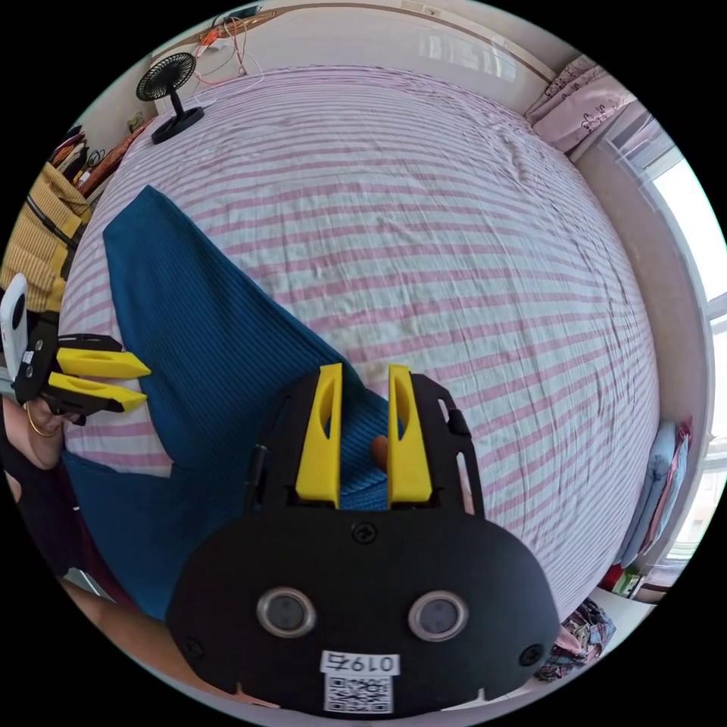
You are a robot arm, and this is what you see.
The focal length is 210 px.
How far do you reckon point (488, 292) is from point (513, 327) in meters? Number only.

0.048

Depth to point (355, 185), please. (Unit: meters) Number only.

0.193

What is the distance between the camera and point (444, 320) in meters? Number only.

0.191

